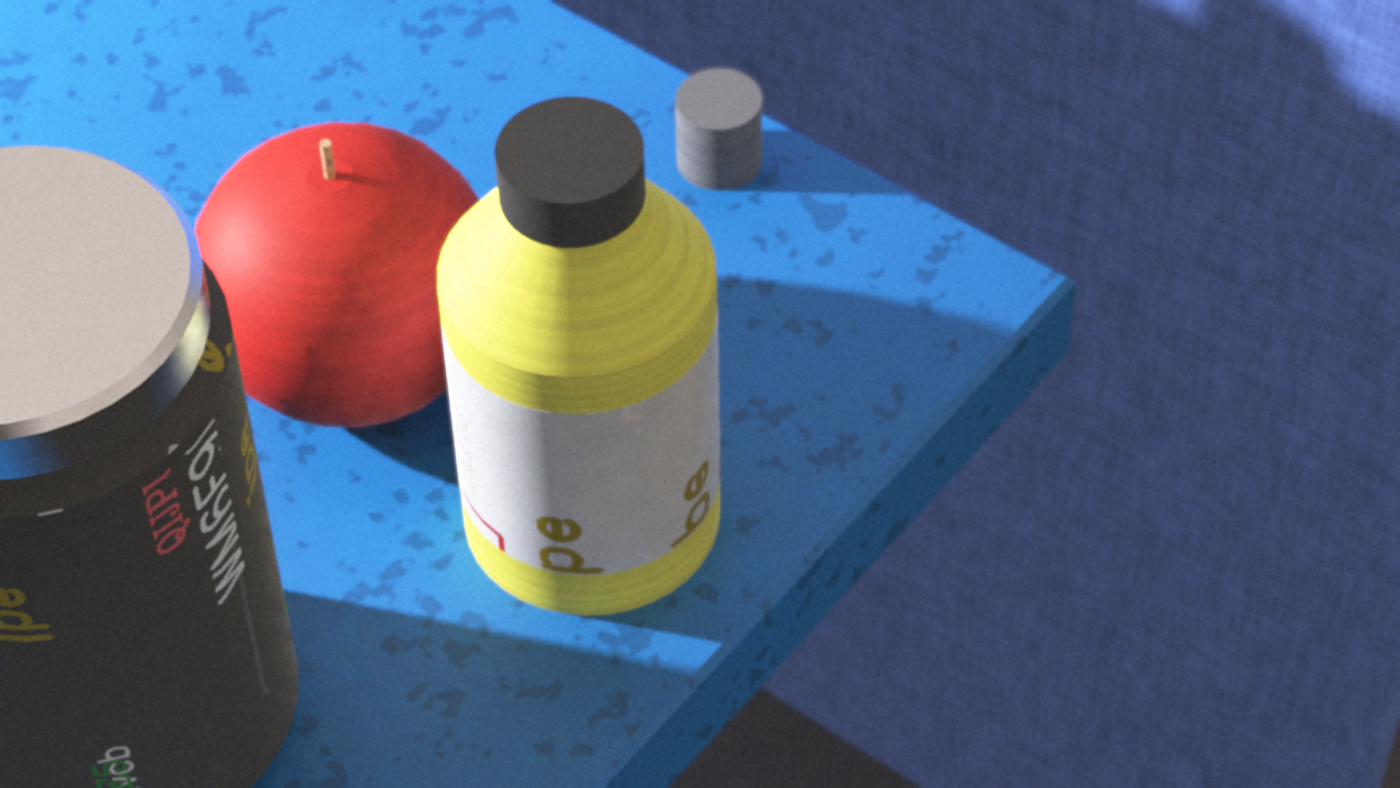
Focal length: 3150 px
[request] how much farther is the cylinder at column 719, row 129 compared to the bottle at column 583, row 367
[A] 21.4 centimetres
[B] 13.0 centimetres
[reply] B
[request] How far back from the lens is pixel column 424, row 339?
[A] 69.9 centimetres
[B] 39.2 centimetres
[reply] A
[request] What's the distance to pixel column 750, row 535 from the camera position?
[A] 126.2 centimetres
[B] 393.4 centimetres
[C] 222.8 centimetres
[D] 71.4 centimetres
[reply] D
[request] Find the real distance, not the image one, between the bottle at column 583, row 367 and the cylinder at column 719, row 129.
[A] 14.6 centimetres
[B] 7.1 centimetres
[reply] A
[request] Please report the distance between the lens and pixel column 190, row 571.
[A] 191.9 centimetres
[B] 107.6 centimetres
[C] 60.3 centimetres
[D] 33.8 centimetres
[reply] C
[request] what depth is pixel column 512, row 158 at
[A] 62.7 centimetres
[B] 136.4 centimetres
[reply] A
